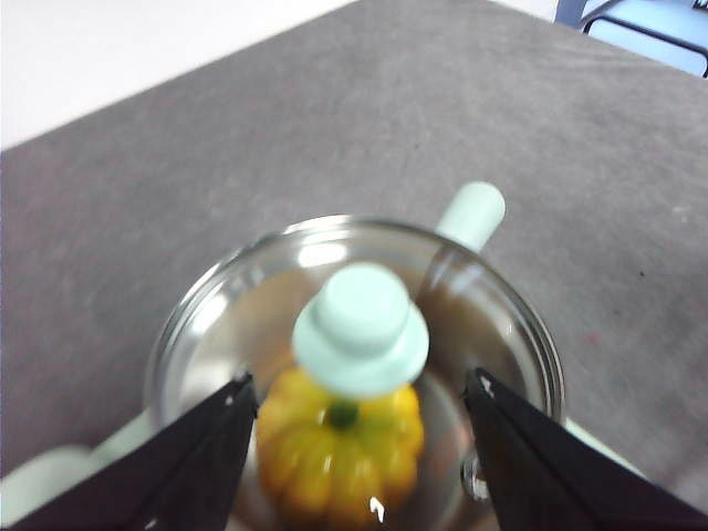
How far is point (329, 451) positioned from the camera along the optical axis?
0.203 meters

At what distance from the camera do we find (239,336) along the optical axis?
229 mm

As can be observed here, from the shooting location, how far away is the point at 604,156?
52.1 centimetres

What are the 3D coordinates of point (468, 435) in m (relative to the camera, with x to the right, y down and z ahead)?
(0.044, 0.071, 0.210)

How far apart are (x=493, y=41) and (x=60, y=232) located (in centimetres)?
56.5

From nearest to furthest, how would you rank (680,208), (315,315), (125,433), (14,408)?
(315,315), (125,433), (14,408), (680,208)

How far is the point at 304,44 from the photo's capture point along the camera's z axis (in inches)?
25.72

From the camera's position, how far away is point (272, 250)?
0.748 ft

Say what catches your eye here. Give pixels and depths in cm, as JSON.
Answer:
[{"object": "lid", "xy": [361, 332], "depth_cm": 16.4}]

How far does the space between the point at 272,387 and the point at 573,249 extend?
309 millimetres

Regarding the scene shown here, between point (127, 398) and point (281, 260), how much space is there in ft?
0.608

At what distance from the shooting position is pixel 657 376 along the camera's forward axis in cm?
36.1

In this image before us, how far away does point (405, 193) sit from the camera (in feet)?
1.565

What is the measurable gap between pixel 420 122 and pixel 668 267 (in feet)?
0.919

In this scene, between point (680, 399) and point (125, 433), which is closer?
point (125, 433)

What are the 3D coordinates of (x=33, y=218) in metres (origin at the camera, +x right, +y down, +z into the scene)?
(-0.286, -0.041, 0.440)

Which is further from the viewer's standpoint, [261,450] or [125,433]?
[125,433]

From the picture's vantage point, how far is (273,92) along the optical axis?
1.898 ft
